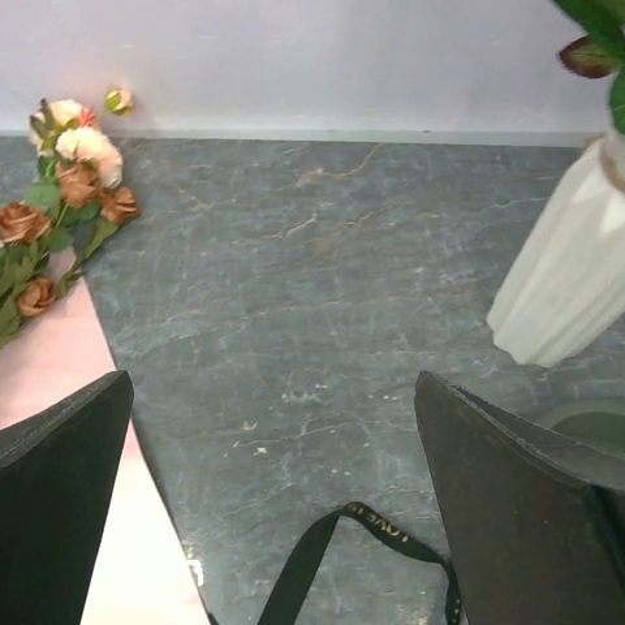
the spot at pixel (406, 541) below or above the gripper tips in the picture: below
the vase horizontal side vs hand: right
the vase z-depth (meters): 0.27
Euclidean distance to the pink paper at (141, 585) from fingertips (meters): 0.34
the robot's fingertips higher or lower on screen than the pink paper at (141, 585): higher
